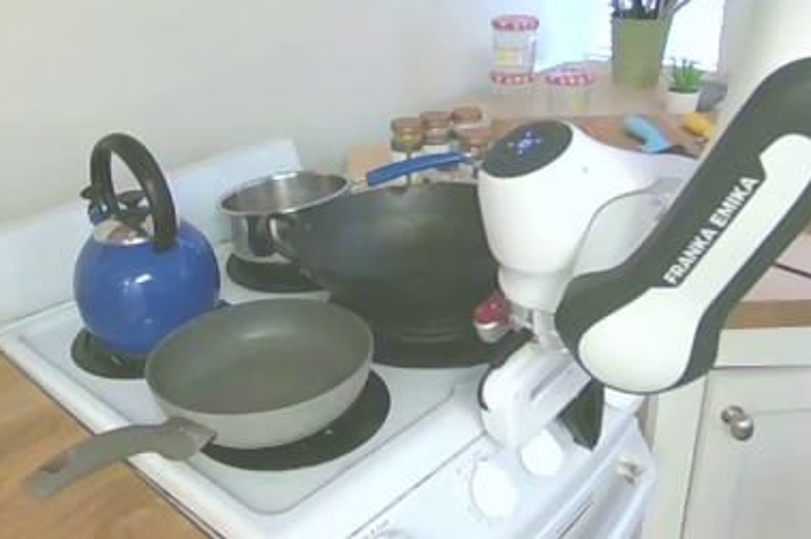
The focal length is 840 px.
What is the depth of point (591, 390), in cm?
75.3
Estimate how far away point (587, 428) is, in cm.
77.1
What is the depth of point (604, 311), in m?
0.517
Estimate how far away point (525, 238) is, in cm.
61.1
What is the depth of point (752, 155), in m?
0.430
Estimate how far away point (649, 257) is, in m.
0.489
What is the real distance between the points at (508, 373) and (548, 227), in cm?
14.1
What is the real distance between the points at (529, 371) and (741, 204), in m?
0.270
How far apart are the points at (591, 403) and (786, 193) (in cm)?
37.5
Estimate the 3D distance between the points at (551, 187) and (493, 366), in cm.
16.4
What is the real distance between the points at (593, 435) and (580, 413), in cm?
4.2
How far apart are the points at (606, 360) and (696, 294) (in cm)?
7.4
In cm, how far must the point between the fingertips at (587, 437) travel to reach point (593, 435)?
2.0
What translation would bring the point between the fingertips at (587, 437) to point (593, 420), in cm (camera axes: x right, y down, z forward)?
-0.3, -2.3, -2.7
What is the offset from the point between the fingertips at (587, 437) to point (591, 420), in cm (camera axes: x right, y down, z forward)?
-0.6, -2.4, -3.0
